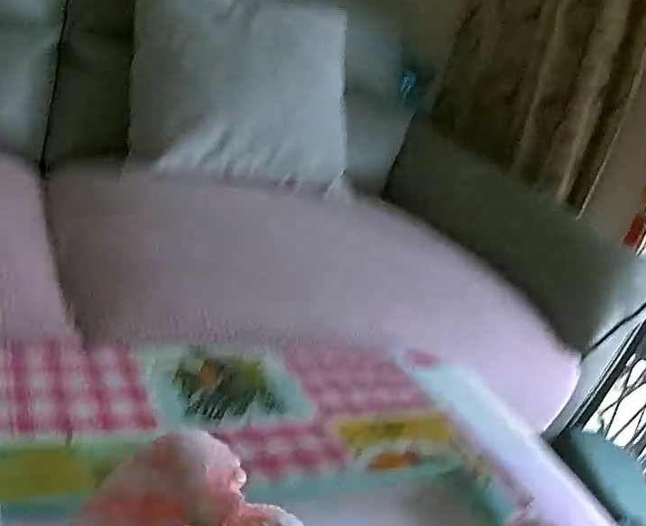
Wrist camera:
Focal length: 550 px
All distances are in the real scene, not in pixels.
How far apart, point to point, are the point at x=486, y=485 and the point at x=76, y=275? -> 43.4 centimetres.
What's the 3D distance the point at x=622, y=141 to the point at x=526, y=509? -> 108.3 centimetres.
I need to know: is the point at x=486, y=485 over 80 centimetres from the camera? Yes or no? -> No.
Between the point at x=209, y=514 and the point at x=455, y=11, how far is it? -> 176.4 centimetres.
What is the depth value of the point at x=76, y=275? -> 52.8 centimetres.
what is distance of the point at x=455, y=11 to the camera -> 158.0 centimetres.
what is distance of the point at x=4, y=349 to the camera -> 33.1 centimetres.
